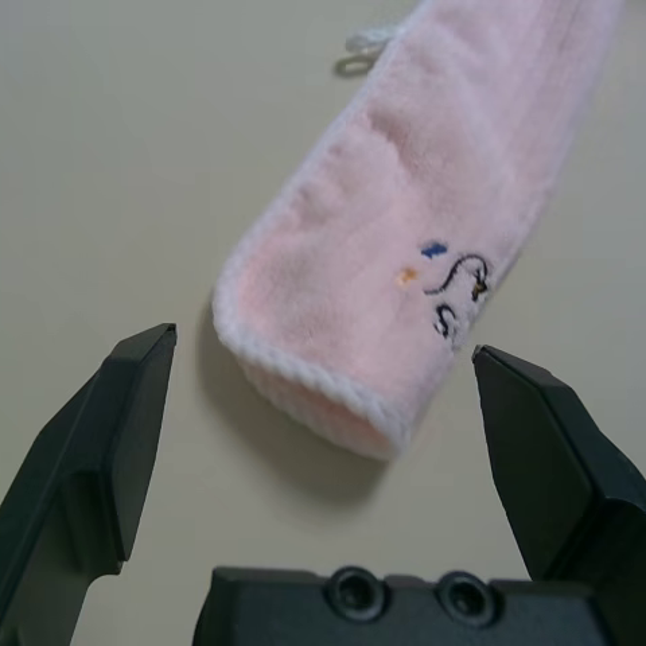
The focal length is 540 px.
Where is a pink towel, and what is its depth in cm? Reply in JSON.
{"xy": [351, 295], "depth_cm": 21.2}
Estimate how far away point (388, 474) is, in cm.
21.3
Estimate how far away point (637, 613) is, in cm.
7.5
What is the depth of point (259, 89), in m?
0.28
